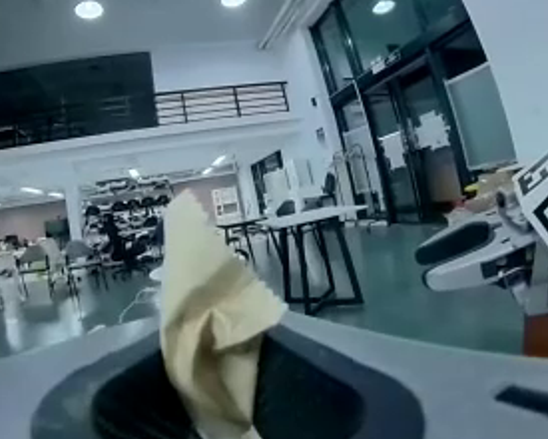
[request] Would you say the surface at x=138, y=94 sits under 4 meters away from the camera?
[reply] No.
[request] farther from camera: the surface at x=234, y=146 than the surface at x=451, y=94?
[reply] Yes.
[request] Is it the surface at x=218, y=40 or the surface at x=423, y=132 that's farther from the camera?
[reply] The surface at x=218, y=40.
